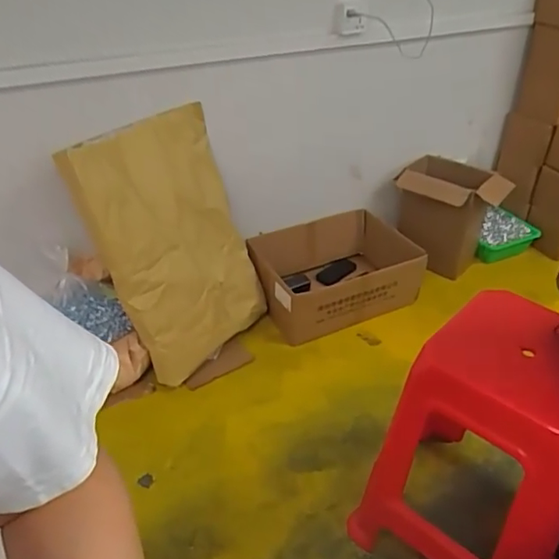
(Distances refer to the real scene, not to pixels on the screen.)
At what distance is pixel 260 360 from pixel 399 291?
0.52 metres

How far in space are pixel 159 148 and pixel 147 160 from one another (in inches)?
2.22

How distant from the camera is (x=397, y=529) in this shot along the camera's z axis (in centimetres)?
111.7

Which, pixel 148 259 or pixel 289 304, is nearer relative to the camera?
pixel 148 259

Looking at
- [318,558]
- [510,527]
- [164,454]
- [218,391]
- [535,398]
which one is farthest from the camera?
[218,391]

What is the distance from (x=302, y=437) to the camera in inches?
57.60

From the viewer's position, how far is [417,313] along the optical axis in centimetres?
191.9

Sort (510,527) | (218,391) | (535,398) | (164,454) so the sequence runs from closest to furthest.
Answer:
1. (535,398)
2. (510,527)
3. (164,454)
4. (218,391)

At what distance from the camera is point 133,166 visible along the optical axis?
57.45 inches

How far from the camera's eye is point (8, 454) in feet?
0.90

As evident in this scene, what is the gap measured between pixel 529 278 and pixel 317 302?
0.82 meters

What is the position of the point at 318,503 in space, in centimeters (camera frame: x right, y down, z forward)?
(9.3, 54.0, 131.5)

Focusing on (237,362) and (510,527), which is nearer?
(510,527)

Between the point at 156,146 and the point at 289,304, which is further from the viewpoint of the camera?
the point at 289,304

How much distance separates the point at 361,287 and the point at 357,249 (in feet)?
1.30

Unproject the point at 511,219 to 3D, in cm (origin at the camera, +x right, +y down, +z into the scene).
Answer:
(93.3, -24.0, 218.9)

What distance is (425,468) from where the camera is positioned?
1392 millimetres

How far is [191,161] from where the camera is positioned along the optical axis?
160.5cm

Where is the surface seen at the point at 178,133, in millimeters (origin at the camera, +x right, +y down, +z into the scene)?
(-291, -421, 1568)

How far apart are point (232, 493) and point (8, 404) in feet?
3.87

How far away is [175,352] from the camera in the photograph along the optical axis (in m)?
1.53

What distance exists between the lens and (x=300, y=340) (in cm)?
179.2

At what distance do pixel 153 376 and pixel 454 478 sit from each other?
2.871 ft
